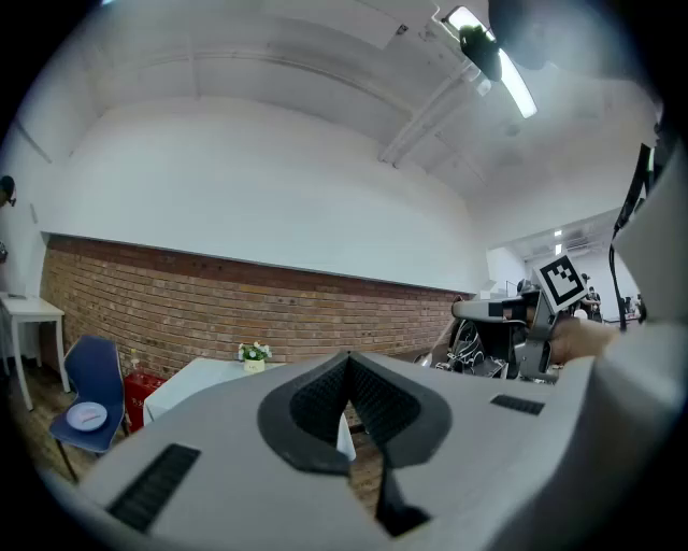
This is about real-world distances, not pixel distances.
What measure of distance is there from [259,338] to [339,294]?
0.66m

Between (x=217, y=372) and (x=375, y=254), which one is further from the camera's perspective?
(x=375, y=254)

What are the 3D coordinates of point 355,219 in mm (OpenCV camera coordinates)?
(98, -441, 1268)

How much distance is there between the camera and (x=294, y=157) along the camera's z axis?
3.687 ft

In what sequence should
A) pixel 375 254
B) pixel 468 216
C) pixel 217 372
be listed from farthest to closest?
pixel 468 216, pixel 375 254, pixel 217 372

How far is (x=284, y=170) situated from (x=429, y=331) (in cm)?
207.5

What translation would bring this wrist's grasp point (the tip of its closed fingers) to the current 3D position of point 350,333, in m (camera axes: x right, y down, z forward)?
(0.055, 0.421, 1.137)

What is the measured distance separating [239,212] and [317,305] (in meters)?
0.84

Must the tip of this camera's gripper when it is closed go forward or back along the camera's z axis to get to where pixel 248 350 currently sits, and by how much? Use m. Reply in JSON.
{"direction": "forward", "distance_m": 0.692}

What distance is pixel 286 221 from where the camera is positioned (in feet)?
3.40

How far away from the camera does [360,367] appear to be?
0.298 ft

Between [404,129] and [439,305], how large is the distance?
188.6cm

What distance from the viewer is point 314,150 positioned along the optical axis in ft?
3.98

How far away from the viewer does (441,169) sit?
6.170 feet

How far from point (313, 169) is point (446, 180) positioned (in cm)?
211.8

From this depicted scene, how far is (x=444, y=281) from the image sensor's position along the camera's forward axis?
1.64 meters

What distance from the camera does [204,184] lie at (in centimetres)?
82.6

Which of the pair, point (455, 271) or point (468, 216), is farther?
point (468, 216)

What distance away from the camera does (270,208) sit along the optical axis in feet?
3.29

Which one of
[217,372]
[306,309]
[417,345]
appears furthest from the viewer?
[417,345]

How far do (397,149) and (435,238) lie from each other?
105.6cm

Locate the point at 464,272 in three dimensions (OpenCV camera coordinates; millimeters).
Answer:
(1637, -11, 1882)

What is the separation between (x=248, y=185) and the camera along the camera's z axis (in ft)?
3.13

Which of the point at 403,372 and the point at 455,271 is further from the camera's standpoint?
the point at 455,271

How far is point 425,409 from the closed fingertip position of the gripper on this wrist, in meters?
0.07

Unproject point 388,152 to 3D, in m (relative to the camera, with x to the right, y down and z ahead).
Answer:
(0.473, -1.264, 1.425)

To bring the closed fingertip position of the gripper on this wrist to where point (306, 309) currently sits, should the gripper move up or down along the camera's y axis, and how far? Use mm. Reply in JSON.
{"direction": "down", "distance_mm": 206}
